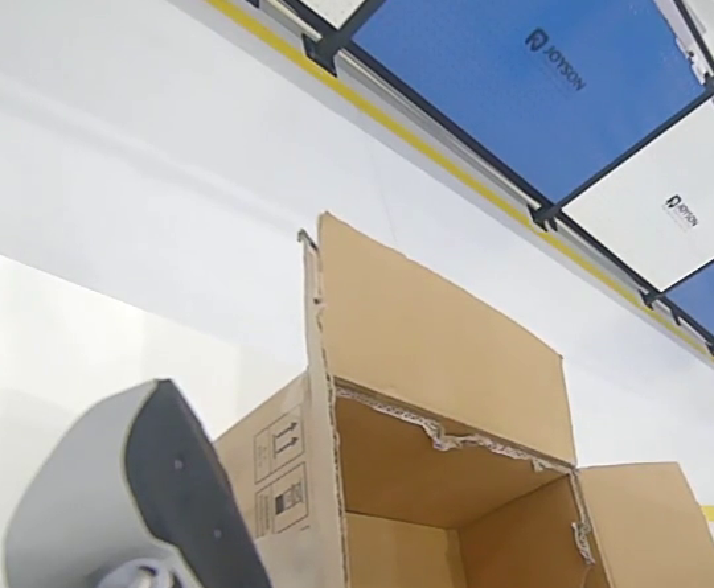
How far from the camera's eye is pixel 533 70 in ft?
8.889

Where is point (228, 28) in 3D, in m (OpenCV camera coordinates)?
(-0.395, -0.831, 2.251)

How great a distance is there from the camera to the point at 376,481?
515 mm

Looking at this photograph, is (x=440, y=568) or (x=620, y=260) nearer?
(x=440, y=568)

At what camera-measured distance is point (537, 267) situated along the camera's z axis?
3066 mm

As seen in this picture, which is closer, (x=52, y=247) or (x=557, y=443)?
(x=557, y=443)

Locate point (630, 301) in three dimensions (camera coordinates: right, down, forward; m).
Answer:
(1.746, 0.024, 3.894)

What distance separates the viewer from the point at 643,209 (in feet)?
11.099

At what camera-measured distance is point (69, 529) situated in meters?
0.088

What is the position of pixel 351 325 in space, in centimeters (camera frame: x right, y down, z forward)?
(-0.3, 2.1, 43.0)

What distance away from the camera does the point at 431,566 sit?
1.885 ft

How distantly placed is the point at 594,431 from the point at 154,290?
1844 mm

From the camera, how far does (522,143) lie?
3.004 metres

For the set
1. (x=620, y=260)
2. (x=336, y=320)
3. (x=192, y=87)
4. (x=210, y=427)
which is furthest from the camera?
(x=620, y=260)

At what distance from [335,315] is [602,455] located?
2326 mm

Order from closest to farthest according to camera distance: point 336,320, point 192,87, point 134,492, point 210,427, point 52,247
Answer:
1. point 134,492
2. point 336,320
3. point 210,427
4. point 52,247
5. point 192,87

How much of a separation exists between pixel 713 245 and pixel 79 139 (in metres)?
3.486

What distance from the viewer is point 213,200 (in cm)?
173.5

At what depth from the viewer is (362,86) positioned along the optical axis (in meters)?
2.738

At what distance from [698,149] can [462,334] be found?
3.132m

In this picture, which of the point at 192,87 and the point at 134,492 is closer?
the point at 134,492

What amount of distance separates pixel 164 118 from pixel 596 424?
1934mm

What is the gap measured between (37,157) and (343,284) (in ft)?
3.918
